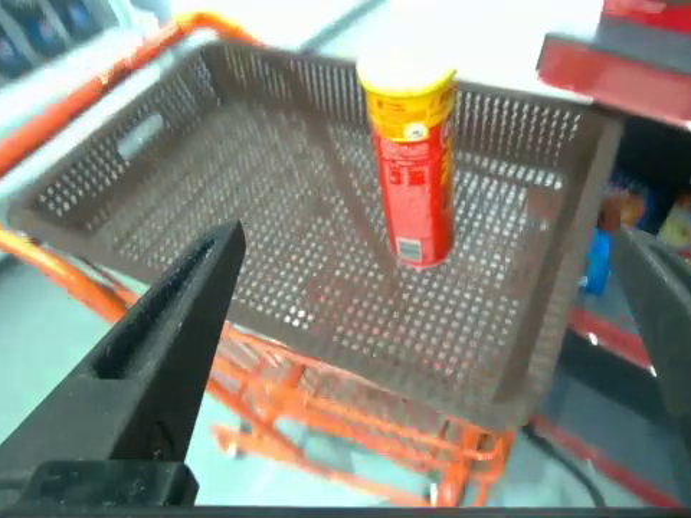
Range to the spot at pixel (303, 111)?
58.0 cm
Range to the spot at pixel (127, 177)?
54.6 cm
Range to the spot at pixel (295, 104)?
57.8 cm
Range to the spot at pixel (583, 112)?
44.6 cm
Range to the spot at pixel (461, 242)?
46.9 cm
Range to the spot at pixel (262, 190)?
54.8 cm
